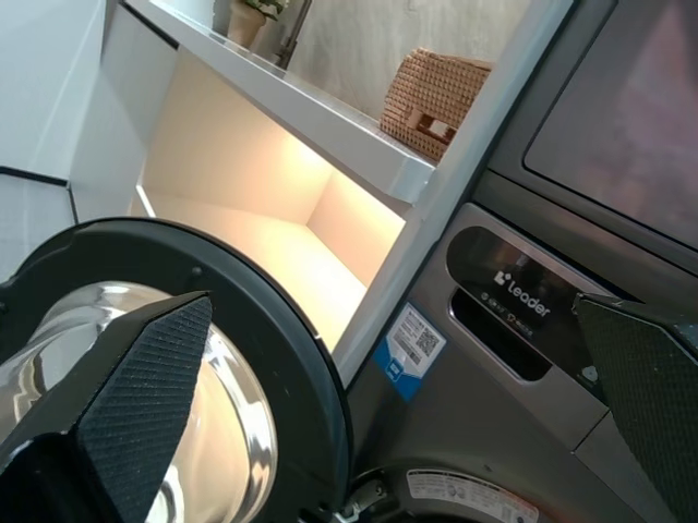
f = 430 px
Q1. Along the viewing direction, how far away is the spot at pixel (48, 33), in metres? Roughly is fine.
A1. The depth is 1.22 metres.

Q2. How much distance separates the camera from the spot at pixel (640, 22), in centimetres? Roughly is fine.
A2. It's 29 centimetres away.

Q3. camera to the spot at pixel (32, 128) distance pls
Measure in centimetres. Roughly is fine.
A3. Depth: 134 centimetres.

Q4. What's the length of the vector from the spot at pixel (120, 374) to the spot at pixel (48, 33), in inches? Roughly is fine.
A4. It comes to 62 inches.

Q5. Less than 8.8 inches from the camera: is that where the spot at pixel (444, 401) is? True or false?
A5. false

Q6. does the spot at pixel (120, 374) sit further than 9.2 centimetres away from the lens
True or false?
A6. false

